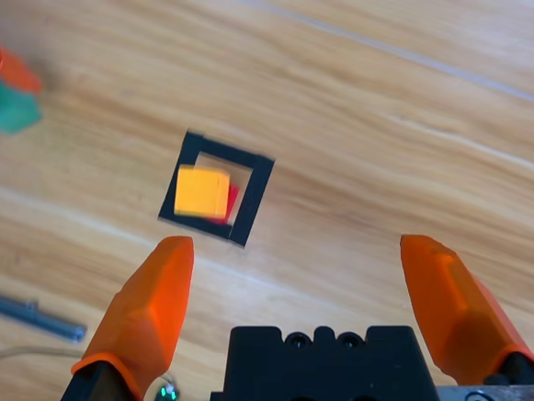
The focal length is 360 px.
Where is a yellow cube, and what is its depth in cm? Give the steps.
Location: (202, 188)
Edges: (176, 189), (227, 194)
Apparent size = sqrt((227 - 176)^2 + (194 - 189)^2) = 51 px
Real size ≈ 4.5 cm
Depth = focal length * real size / apparent size = 360 * 4.5 / 51 = 31.8 cm
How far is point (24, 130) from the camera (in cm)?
39.7
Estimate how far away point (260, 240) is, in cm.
39.7
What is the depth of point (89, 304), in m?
0.401
